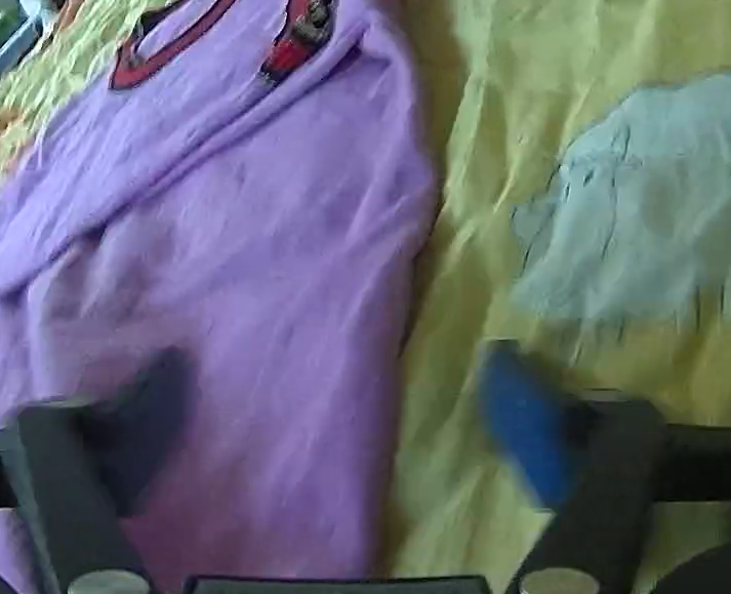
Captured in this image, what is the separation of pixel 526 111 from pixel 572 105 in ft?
0.051

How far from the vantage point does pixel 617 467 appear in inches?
3.18

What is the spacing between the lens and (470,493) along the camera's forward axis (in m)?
0.149

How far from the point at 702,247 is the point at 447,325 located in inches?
2.50

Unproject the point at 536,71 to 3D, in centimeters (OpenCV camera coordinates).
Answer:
(4.8, -6.2, 20.4)

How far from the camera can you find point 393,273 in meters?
0.198

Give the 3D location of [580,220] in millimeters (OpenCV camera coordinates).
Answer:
(48, -16, 166)

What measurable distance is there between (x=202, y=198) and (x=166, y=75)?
18.2 cm

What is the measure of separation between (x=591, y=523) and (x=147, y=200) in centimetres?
32.6

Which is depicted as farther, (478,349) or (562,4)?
(562,4)

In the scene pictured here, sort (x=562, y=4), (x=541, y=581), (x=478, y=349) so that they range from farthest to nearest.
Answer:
(x=562, y=4) > (x=478, y=349) > (x=541, y=581)

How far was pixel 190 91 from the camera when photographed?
386 millimetres

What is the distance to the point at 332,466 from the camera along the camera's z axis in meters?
0.175

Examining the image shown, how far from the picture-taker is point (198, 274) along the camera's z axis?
11.02 inches

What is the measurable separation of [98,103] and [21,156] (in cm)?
15.4

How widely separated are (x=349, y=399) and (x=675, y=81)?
107 millimetres

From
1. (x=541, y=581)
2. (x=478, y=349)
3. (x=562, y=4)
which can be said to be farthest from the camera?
(x=562, y=4)

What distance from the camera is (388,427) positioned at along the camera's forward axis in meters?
0.174

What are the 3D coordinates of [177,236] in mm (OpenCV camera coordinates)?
(-79, -25, 316)

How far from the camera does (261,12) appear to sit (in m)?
0.379

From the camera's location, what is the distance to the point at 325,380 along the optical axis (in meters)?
0.193
